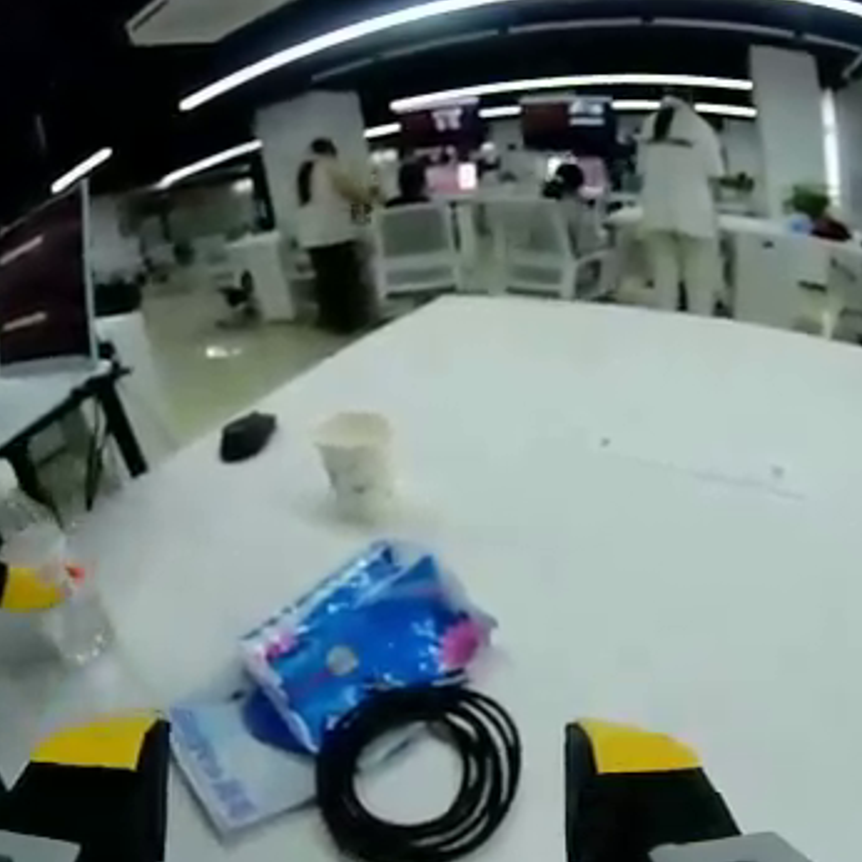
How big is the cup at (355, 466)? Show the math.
True span: about 10.3 cm
Edges: (355, 412), (355, 521)
Apparent span = 521 - 412 = 109 px
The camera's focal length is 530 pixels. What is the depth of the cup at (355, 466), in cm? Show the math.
Depth = focal length * true span / apparent span = 530 * 10.3 / 109 = 50.1 cm
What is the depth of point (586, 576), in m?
0.37
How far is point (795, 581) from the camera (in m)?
0.30
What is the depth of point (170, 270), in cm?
485.8
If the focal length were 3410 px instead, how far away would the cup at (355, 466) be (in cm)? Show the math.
Depth = focal length * true span / apparent span = 3410 * 10.3 / 109 = 322.2 cm
